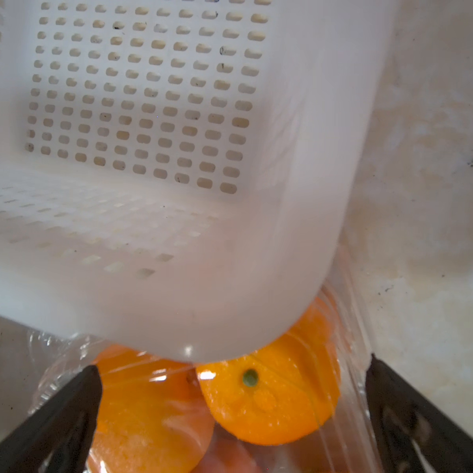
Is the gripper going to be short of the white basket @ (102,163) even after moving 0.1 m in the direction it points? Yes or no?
Yes

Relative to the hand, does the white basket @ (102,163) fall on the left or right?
left

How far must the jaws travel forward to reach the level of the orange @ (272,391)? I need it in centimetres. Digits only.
1.4

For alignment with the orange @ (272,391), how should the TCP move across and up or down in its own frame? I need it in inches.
right by 0.8; down by 0.9

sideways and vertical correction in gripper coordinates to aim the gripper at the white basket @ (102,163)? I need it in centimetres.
left by 9.5; up by 4.2

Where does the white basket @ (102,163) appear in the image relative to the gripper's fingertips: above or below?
Above

